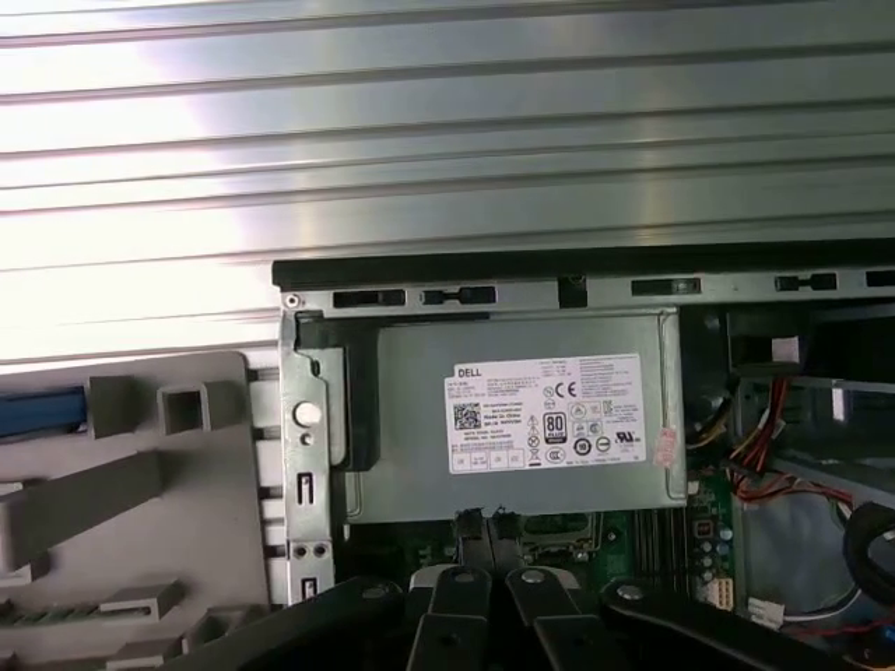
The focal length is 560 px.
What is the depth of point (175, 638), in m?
0.355
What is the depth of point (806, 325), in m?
0.219
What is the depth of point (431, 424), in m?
0.214
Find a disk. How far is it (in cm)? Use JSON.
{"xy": [39, 413], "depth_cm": 29.0}
